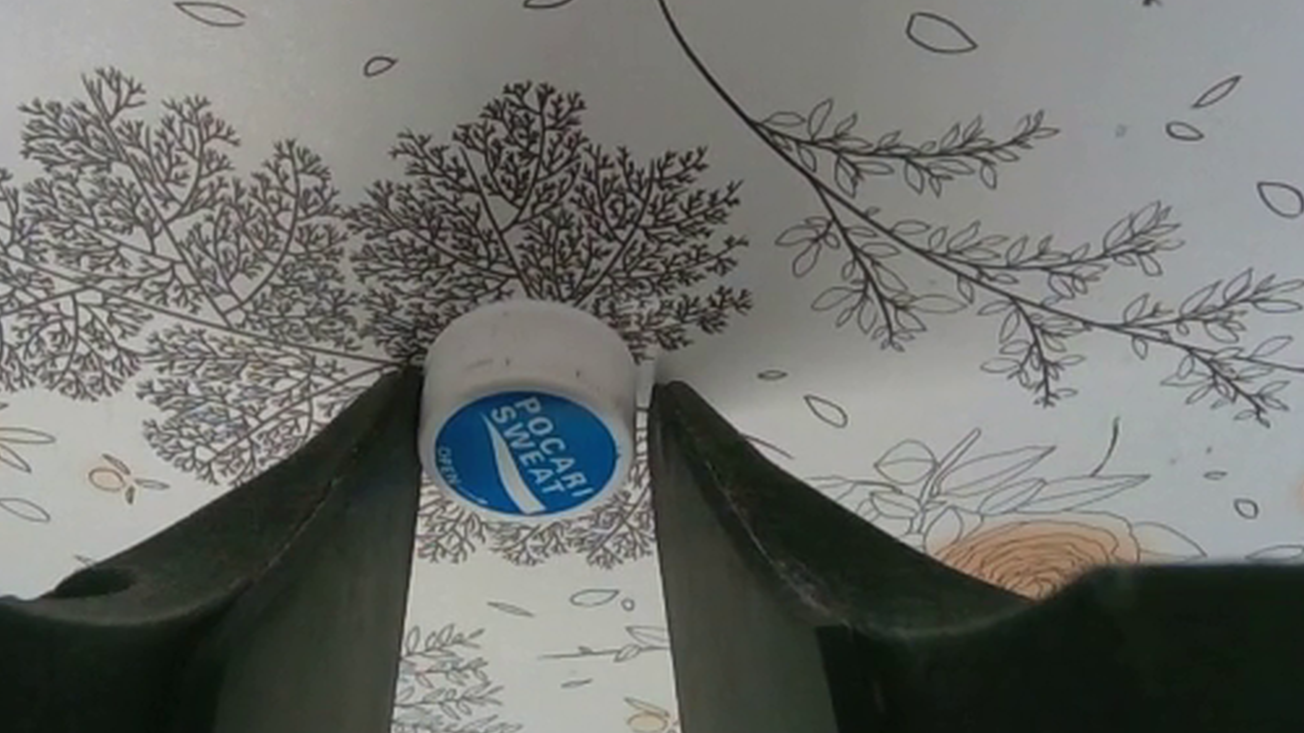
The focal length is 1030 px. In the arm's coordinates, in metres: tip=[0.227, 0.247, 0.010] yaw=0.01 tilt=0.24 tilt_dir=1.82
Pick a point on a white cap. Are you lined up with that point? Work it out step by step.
White cap: pixel (528, 436)
Going straight down, the gripper lands at: (533, 399)
Gap right in the picture ≈ 0.000 m
Gap up in the picture ≈ 0.006 m (as if seen from straight overhead; perspective puts the point's pixel below the landing spot)
Picture right, in the arm's axes = (cos(yaw), sin(yaw)) = (cos(0.01), sin(0.01)) = (1.000, 0.010)
Picture up, in the arm's axes = (-sin(yaw), cos(yaw)) = (-0.010, 1.000)
Move = gap right × picture right + gap up × picture up = 0.000 × (1.000, 0.010) + 0.006 × (-0.010, 1.000) = (0.000, 0.006) m
New position = tip + move = (0.227, 0.247) + (0.000, 0.006) = (0.227, 0.253) m
Length of the move = √(0.000² + 0.006²) = 0.006 m
Lined up (within 0.02 m)? 0.006 < 0.02, so yes
